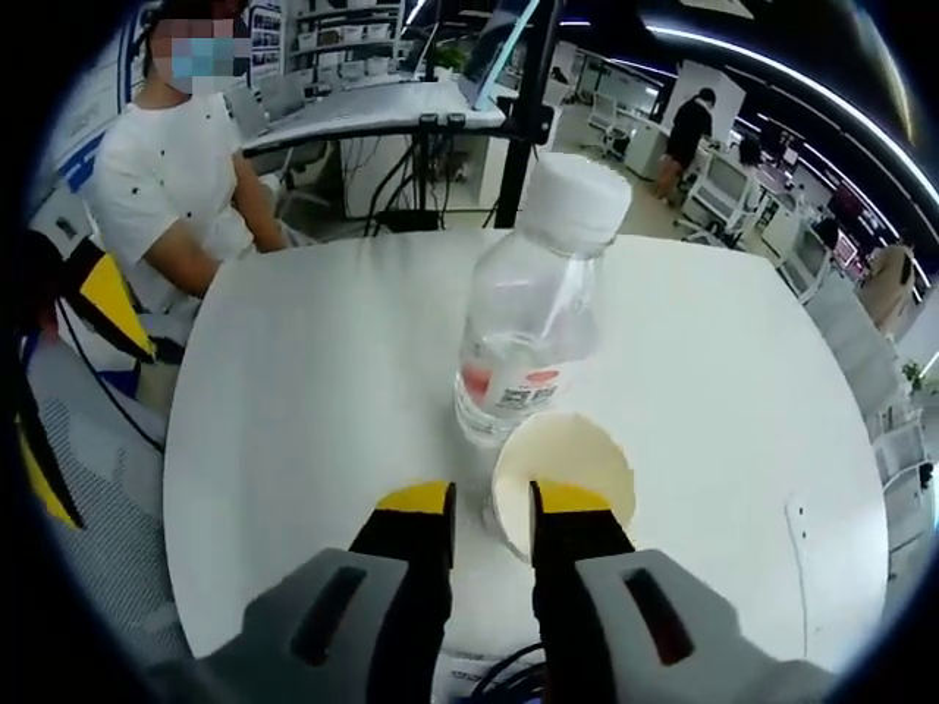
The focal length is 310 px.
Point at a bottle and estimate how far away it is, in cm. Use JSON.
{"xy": [533, 330], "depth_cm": 10.6}
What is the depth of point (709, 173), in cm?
179.5
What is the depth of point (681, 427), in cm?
23.0
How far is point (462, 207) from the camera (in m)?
1.758
